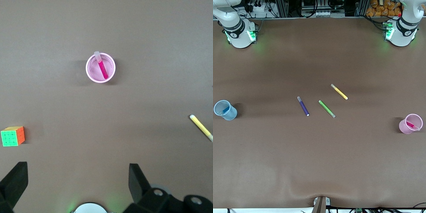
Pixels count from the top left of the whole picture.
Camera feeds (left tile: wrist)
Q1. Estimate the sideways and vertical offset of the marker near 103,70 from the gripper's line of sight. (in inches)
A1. Translate 2.2in right and 5.9in up.

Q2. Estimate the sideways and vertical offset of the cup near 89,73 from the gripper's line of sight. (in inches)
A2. Translate 0.4in right and 5.4in up.

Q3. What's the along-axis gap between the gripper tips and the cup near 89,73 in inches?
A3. 15.2in forward.

